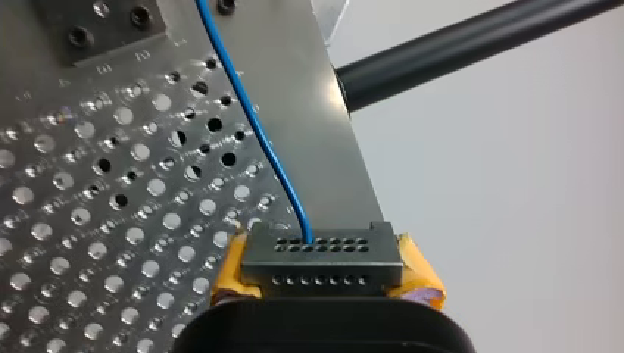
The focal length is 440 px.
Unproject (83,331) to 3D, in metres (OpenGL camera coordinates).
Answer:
(-0.123, -0.076, -0.237)

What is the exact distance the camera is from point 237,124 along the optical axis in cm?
23.9

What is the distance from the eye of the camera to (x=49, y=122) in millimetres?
220

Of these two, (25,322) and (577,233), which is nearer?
(25,322)

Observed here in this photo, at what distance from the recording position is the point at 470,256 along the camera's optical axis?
1.039 ft

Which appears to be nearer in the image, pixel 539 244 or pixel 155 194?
pixel 155 194

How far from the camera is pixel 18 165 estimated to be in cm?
21.9

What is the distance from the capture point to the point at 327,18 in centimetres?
25.6

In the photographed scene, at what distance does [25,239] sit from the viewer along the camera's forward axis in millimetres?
225

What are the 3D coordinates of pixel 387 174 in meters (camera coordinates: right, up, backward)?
(0.049, 0.010, -0.294)

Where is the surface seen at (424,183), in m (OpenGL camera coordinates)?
(0.075, 0.004, -0.302)

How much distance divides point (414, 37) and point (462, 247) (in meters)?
0.148

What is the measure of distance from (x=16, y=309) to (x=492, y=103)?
31.1 centimetres

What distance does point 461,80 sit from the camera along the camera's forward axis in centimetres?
29.7

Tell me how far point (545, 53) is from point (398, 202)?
14.7 centimetres

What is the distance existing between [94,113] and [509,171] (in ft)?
0.879

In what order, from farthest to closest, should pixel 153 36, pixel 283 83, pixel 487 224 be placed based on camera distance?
pixel 487 224 → pixel 283 83 → pixel 153 36

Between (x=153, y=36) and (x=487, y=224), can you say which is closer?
(x=153, y=36)

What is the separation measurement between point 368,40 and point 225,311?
0.779ft

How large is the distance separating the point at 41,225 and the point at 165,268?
0.064m

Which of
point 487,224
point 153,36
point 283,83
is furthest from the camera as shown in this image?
point 487,224

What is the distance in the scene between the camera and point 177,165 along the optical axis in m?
0.235

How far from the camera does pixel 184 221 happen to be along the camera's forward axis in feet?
0.788
